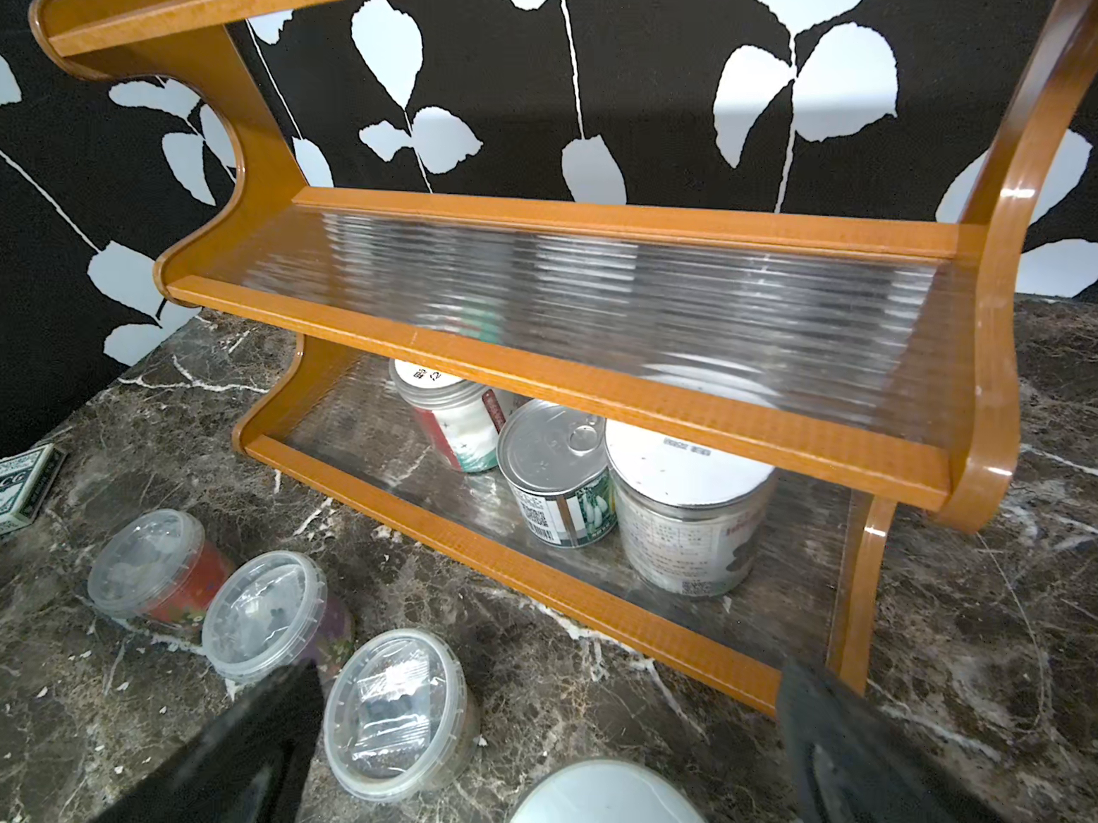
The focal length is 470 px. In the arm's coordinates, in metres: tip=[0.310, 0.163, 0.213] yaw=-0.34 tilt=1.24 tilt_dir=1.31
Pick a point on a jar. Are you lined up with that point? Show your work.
Jar: pixel (597, 793)
Spot straight below the gripper: (602, 777)
Offset right in the image ≈ -0.002 m
Offset up in the image ≈ -0.004 m
Image right, in the arm's axes = (cos(yaw), sin(yaw)) = (cos(-0.34), sin(-0.34)) = (0.943, -0.333)
Image up, in the arm's axes = (-sin(yaw), cos(yaw)) = (0.333, 0.943)
Move = offset right * image right + offset up * image up = -0.002 * (0.943, -0.333) + (-0.004) * (0.333, 0.943) = (-0.003, -0.003) m
New position = tip + move = (0.310, 0.163) + (-0.003, -0.003) = (0.307, 0.160) m
Distance to move = sqrt((-0.003)^2 + (-0.003)^2) = 0.004 m
Lined up (within 0.02 m)? 0.004 < 0.02, so yes
